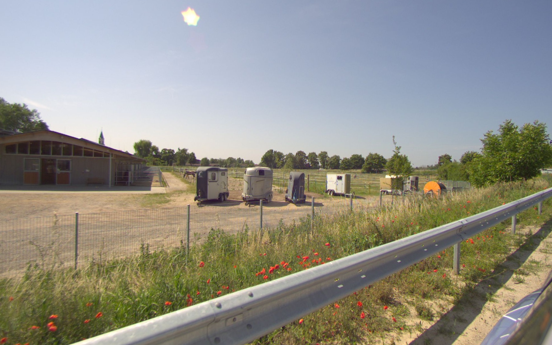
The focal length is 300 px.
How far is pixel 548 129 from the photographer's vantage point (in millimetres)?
19125

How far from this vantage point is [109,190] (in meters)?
29.1

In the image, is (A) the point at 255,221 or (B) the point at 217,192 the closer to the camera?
(A) the point at 255,221

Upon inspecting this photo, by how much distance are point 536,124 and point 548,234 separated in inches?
589

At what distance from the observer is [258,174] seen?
2314 cm

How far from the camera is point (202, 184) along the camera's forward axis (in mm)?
21950

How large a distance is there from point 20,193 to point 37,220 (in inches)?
545

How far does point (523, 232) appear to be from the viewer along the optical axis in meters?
6.94

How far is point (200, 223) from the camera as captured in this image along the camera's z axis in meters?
15.0

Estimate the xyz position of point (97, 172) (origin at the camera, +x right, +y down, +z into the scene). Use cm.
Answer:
(-1970, 2, 3275)

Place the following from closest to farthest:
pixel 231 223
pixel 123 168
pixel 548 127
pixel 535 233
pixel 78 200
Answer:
pixel 535 233
pixel 231 223
pixel 548 127
pixel 78 200
pixel 123 168

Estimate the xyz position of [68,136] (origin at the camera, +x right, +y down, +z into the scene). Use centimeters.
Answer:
(-2045, -339, 2914)

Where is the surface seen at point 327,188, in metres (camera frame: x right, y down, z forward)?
(6.32, 1.91, 36.70)

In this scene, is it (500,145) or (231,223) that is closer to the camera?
(231,223)

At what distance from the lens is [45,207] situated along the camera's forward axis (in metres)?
18.4

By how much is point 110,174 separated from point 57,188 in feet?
17.4

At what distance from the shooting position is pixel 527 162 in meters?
18.4

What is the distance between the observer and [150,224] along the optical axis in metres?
14.5

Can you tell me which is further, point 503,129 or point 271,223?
point 503,129

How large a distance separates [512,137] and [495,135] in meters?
0.98

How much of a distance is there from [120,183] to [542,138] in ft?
131

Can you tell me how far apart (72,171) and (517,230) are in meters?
37.1

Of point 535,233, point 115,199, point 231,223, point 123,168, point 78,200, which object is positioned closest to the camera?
point 535,233
